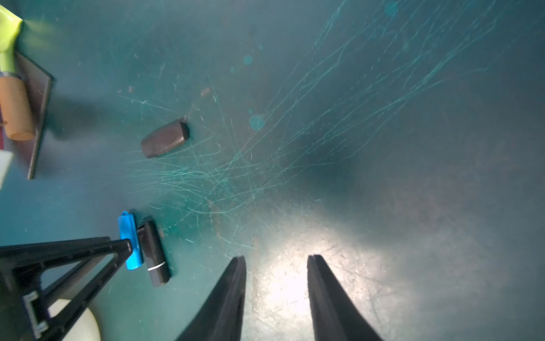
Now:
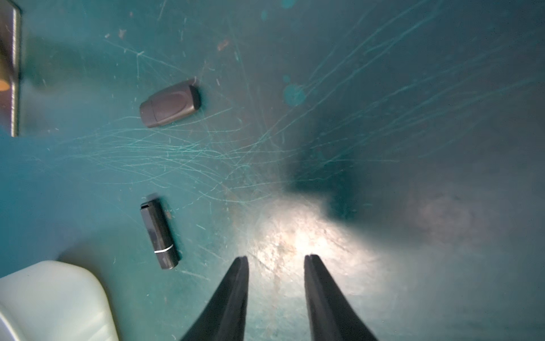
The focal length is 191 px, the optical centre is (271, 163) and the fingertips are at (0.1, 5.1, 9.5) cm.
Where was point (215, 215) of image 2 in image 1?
[201, 227]
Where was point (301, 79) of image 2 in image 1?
[260, 110]
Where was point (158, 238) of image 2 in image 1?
[152, 255]
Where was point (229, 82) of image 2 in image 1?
[210, 117]
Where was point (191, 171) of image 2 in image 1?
[181, 191]
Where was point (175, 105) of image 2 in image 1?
[169, 137]
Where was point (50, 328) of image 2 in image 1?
out of view
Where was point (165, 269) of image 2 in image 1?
[157, 288]
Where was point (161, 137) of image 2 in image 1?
[157, 165]
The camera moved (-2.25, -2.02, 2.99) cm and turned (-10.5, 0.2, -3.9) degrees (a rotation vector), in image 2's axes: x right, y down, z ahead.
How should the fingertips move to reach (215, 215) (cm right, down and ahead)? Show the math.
In image 1: (201, 227)
Lens distortion: small
Without the rotation = (201, 227) rotated by (10.5, -0.2, 3.9) degrees = (200, 185)
Parallax in y = 185 - 215 = -30 px
Pixels from centre = 185 - 163 = 22 px
Depth = (focal length × move down - pixels from centre × move ahead) / parallax = (191 × (-2.02) - 22 × 2.99) / (-30) = (-385.82 - 65.78) / (-30) = -451.6 / (-30) = 15.1 cm
Right of the camera ≈ -4.5 cm
Down from the camera ≈ 3.8 cm
Offset = (right, down, depth) - fingertips = (-4.5, 3.8, 15.1) - (0.1, 5.1, 9.5) = (-4.6, -1.3, 5.6) cm
Is that point where the fingertips would close? no
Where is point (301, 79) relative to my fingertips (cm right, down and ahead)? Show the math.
In image 1: (260, 110)
Lens distortion: small
Without the rotation = (260, 110) rotated by (10.5, -0.2, 3.9) degrees = (264, 69)
Parallax in x = 264 - 301 = -37 px
Pixels from centre = 264 - 271 = -7 px
Depth = (focal length × move right - pixels from centre × move ahead) / parallax = (191 × (-2.25) - (-7) × 2.99) / (-37) = (-429.75 - (-20.93)) / (-37) = -408.82 / (-37) = 11.0 cm
Right of the camera ≈ 1.7 cm
Down from the camera ≈ -4.5 cm
Offset = (right, down, depth) - fingertips = (1.7, -4.5, 11.0) - (0.1, 5.1, 9.5) = (1.6, -9.6, 1.5) cm
Is that point where the fingertips would close? no
